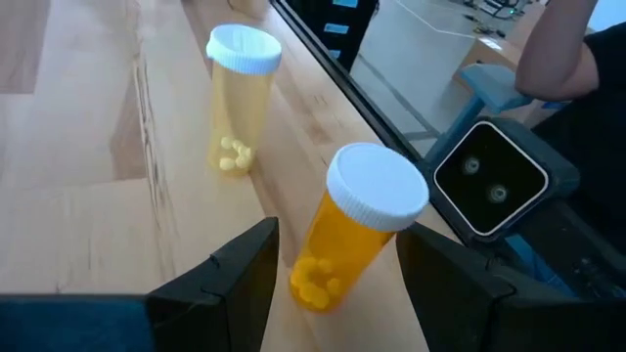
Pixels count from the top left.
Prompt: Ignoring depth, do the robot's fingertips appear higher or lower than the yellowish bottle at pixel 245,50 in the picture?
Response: lower

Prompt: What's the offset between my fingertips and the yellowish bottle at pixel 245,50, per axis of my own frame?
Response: 3.5 cm left; 6.0 cm up; 2.6 cm forward

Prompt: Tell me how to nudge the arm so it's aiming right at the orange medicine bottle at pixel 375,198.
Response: 0.4 cm right; 2.6 cm up

